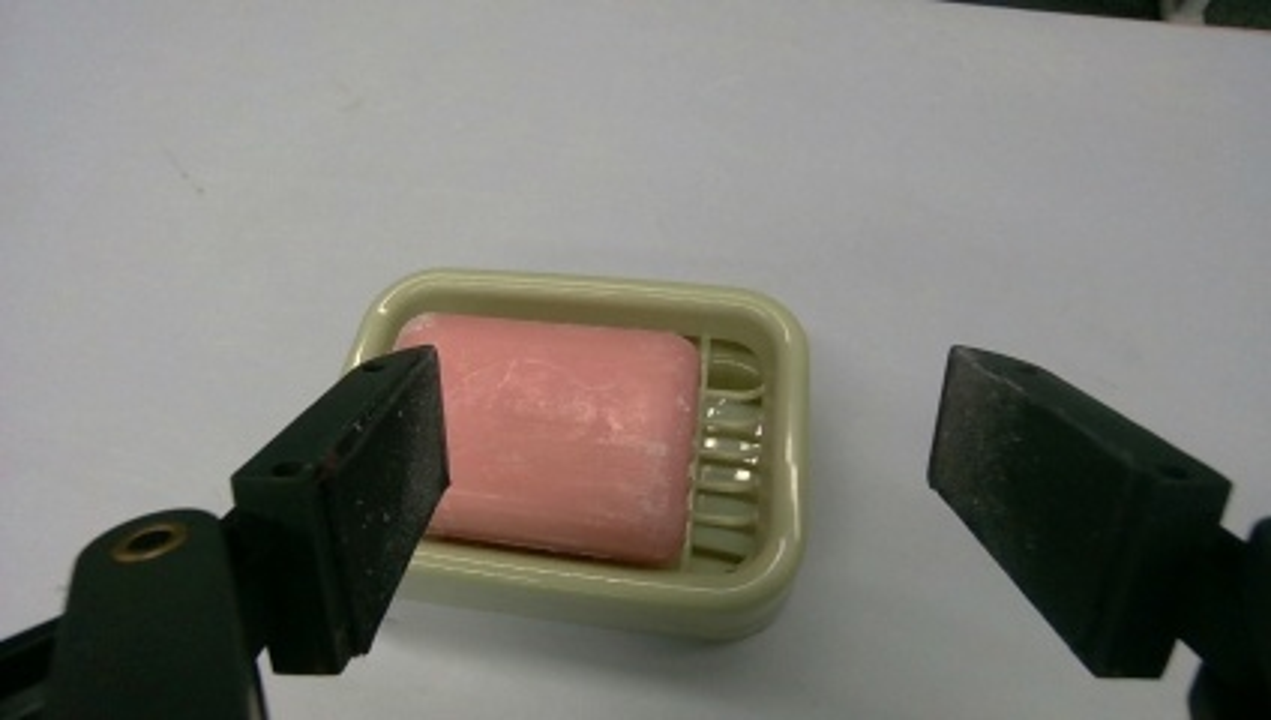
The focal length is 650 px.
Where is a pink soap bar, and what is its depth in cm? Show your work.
Location: (568, 397)
Edges: (532, 548), (551, 324)
Apparent size = sqrt((551 - 532)^2 + (548 - 324)^2) = 225 px
Physical size ≈ 5.3 cm
Depth = focal length * physical size / apparent size = 650 * 5.3 / 225 = 15.3 cm
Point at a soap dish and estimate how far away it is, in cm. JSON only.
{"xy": [711, 598], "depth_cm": 13.8}
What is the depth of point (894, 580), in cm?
16.6
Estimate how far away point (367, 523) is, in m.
0.074
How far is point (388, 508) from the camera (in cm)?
7.9
